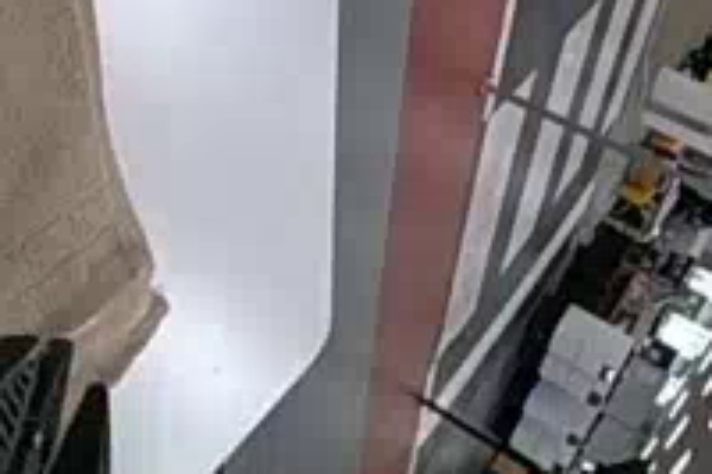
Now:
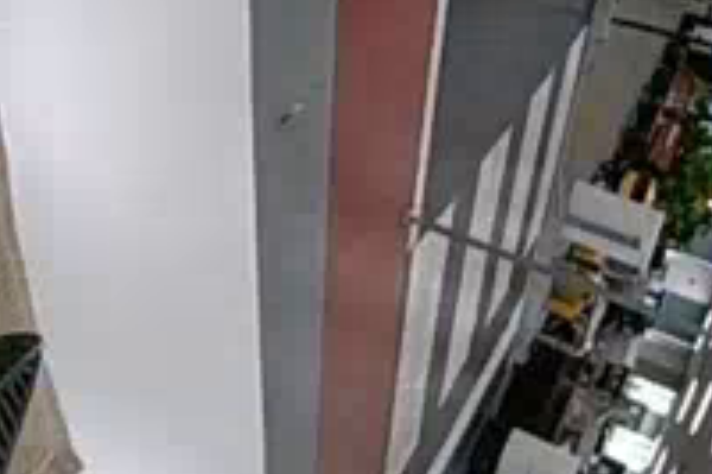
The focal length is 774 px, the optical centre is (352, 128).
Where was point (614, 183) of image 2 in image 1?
[701, 72]
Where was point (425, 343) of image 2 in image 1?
[492, 212]
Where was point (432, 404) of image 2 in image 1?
[493, 272]
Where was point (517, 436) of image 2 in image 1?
[574, 312]
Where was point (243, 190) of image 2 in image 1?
out of view
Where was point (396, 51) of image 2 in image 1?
out of view
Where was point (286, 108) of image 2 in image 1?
out of view
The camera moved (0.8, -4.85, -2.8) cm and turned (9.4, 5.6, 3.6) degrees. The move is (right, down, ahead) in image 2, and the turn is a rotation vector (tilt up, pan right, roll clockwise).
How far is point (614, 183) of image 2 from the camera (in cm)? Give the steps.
Match in image 1: (701, 72)
Lens distortion: small
Corrected for the turn = (701, 72) rotated by (-9.4, -5.6, -3.6) degrees = (613, 180)
Parallax in y = 180 − 183 = -3 px, too small to triangulate
Depth by eye ≈ 939.3 cm
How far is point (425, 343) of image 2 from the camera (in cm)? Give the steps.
Match in image 1: (492, 212)
Lens distortion: small
Corrected for the turn = (492, 212) rotated by (-9.4, -5.6, -3.6) degrees = (427, 335)
Parallax in y = 335 − 343 = -8 px, too small to triangulate
Depth by eye ≈ 484.1 cm
